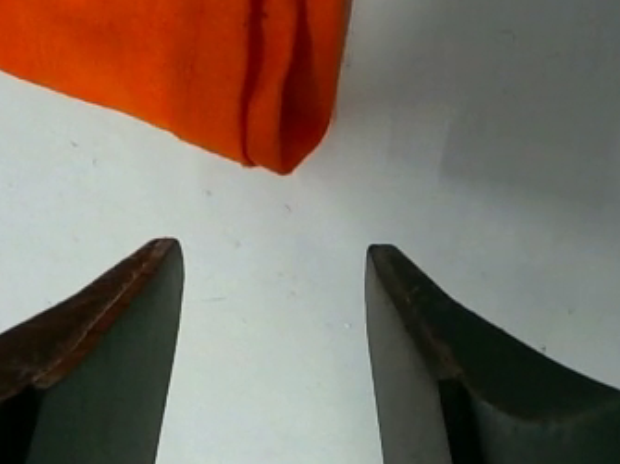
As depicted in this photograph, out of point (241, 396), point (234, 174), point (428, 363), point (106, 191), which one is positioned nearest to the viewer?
point (428, 363)

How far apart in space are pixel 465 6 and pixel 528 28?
0.013m

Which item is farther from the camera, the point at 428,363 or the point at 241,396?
the point at 241,396

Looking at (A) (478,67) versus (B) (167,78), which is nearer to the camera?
(A) (478,67)

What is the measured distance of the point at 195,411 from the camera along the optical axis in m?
0.272

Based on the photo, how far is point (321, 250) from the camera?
0.195 meters

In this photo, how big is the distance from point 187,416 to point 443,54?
0.184 m

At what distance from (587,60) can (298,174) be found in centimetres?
7.6

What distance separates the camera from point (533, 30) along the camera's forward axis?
135 mm

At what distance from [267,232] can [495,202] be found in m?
0.066

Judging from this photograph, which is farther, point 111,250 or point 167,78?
point 111,250

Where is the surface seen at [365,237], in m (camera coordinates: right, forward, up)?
(0.014, 0.185, -0.001)

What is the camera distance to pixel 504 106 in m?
0.147

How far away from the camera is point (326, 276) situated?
19.9cm

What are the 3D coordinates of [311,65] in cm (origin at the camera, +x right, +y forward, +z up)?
(0.0, 15.6, 3.7)

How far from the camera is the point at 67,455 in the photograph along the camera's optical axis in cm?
8.0

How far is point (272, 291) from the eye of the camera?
0.698ft

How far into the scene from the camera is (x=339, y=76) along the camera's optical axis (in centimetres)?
16.1

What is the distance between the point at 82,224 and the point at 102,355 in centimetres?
15.6

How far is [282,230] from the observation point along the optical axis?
0.197 m

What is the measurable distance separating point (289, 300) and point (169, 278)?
0.072 meters

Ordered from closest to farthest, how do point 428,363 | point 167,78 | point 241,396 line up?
point 428,363
point 167,78
point 241,396

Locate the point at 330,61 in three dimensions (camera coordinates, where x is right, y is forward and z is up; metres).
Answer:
(0.004, 0.155, 0.037)
